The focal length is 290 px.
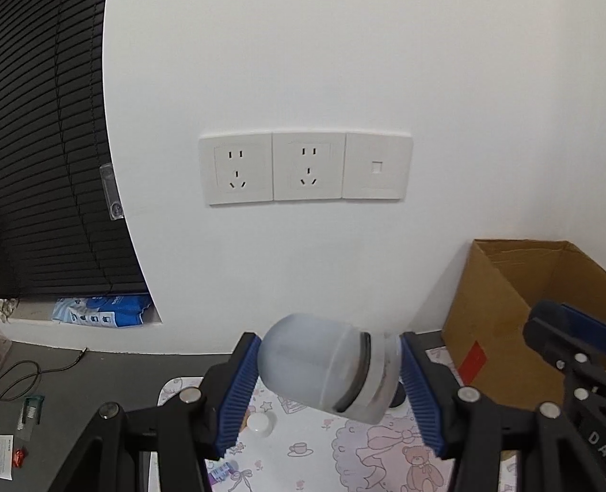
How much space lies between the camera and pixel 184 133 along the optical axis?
30.3 cm

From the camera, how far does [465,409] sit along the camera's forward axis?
6.0cm

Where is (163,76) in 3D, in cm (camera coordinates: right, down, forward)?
(-16.1, -19.2, 26.4)

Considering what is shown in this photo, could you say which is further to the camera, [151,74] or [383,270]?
[383,270]

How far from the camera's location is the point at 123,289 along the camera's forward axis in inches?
17.78

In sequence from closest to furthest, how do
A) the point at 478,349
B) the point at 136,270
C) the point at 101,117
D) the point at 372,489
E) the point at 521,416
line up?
the point at 521,416 → the point at 372,489 → the point at 101,117 → the point at 478,349 → the point at 136,270

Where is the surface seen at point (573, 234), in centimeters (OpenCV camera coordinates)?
(53.7, -3.3, 39.8)

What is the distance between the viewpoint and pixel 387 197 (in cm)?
36.5

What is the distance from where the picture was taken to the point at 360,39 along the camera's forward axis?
263 mm

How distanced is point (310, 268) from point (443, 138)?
25.8 cm

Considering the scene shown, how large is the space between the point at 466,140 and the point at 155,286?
1.632ft

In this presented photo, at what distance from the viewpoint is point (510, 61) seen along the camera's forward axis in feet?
0.877

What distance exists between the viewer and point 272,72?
0.278 metres

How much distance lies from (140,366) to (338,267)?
0.414 m

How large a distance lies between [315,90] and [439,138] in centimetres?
17.0

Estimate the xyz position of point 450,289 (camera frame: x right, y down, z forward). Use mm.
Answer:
(265, 77, 474)

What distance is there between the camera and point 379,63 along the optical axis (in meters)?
0.279

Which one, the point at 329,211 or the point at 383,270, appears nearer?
the point at 329,211

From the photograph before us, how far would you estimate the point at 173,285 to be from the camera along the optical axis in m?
0.410

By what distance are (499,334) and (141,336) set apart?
588 mm

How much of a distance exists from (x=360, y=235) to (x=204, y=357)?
0.355m

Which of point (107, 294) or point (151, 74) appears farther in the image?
point (107, 294)

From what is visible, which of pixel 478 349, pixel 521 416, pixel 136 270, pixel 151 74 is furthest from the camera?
pixel 136 270
